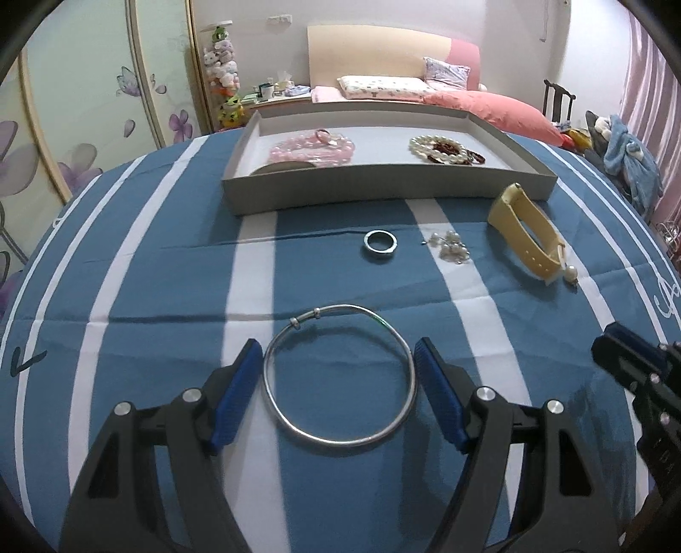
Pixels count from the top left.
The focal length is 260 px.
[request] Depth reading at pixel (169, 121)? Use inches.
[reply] 43.7
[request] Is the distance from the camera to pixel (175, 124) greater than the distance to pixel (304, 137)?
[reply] Yes
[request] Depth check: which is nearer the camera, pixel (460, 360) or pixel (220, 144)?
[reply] pixel (460, 360)
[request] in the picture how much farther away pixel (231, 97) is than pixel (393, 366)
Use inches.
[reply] 54.3
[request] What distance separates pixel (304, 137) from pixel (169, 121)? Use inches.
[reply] 59.9
